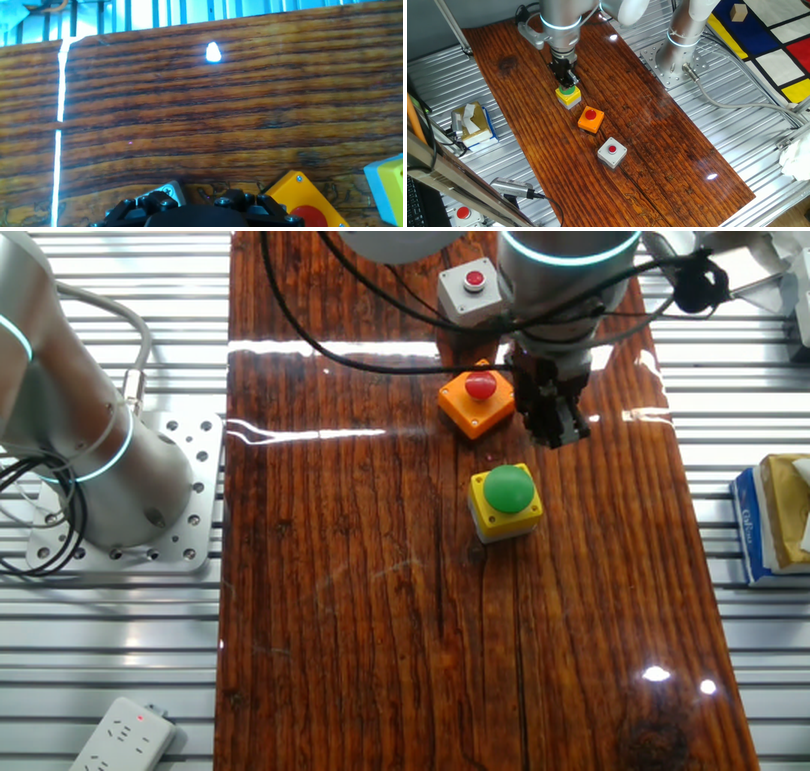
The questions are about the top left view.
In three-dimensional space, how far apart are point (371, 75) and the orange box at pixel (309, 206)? 0.213 metres
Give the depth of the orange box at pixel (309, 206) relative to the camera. 0.295 metres
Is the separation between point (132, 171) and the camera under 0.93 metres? yep
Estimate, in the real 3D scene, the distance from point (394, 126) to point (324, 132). 0.090 metres
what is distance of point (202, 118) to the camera 0.399 metres
